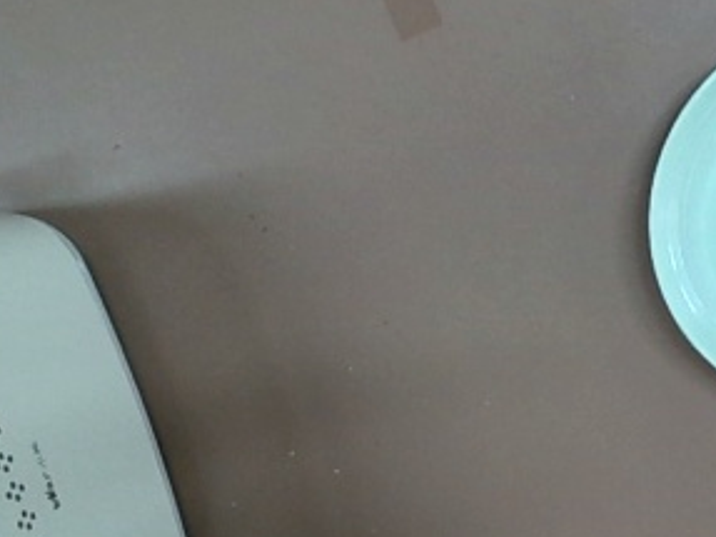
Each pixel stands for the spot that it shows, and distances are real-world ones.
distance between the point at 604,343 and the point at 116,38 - 31 centimeters
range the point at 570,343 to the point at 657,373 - 5 centimeters
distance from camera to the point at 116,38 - 55 centimeters
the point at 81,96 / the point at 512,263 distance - 25 centimeters
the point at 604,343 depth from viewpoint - 51 centimeters
